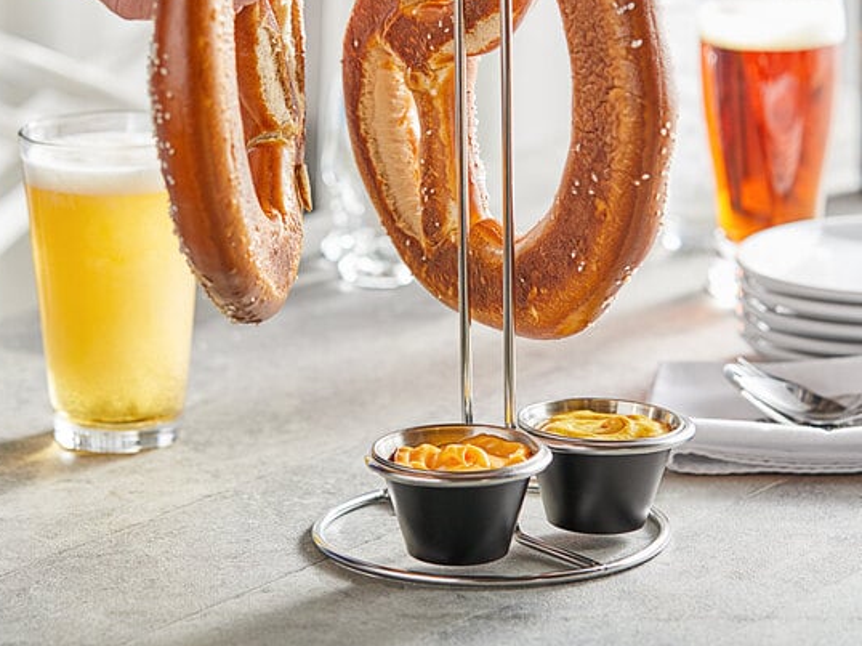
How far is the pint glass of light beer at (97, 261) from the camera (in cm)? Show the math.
Opposite edges: (94, 112), (135, 453)
Physical size ~ 14.8 cm
Size in pixels = sqrt((135 - 94)**2 + (453 - 112)**2) = 343 px
Focal length ~ 2490 px
Depth = focal length * physical size / size in pixels = 2490 * 14.8 / 343 = 107.4 cm
